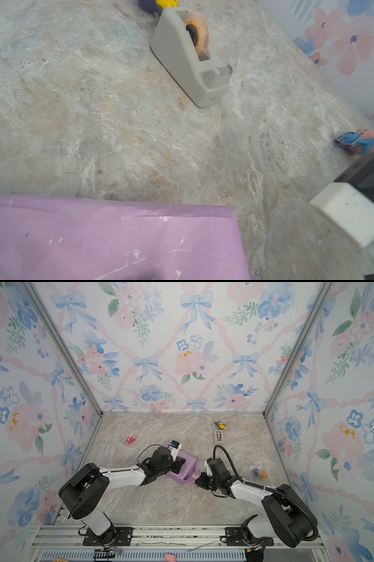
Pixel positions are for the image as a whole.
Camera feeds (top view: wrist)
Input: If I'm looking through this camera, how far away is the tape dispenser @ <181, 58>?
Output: 27.4 cm, roughly.
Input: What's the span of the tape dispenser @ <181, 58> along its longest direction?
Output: I make the tape dispenser @ <181, 58> about 12.4 cm.
